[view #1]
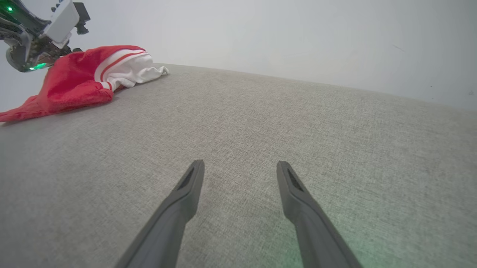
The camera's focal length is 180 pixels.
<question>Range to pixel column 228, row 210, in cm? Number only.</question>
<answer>11.6</answer>
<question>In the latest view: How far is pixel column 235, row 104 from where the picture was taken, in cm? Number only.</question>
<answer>21.9</answer>
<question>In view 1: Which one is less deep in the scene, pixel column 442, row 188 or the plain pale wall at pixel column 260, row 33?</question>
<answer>pixel column 442, row 188</answer>
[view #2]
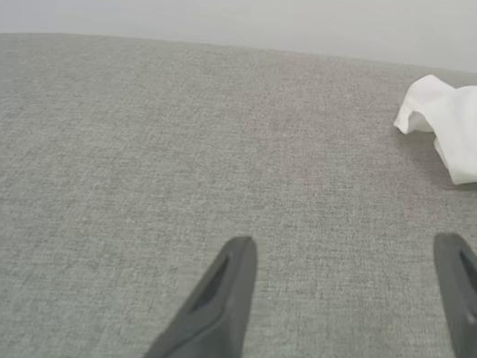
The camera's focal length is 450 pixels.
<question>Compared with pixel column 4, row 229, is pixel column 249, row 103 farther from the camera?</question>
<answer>yep</answer>
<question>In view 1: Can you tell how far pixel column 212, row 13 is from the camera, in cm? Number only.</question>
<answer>52.6</answer>
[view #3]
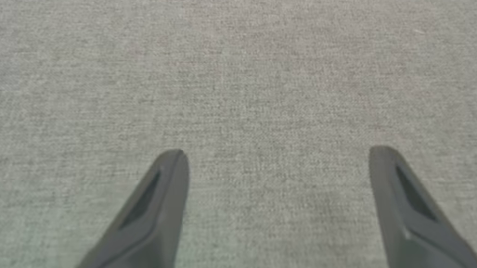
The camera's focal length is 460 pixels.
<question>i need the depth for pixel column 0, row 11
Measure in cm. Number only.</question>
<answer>22.4</answer>
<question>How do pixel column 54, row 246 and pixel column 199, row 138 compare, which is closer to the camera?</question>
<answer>pixel column 54, row 246</answer>
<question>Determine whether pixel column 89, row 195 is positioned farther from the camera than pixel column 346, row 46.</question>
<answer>nope</answer>
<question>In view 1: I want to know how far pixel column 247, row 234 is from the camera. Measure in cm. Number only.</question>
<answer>10.4</answer>
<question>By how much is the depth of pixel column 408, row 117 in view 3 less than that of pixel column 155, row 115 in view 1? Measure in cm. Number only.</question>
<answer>5.0</answer>
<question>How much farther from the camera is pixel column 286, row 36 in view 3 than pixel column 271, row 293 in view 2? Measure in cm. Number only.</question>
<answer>2.7</answer>
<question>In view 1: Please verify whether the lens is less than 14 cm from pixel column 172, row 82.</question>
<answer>nope</answer>
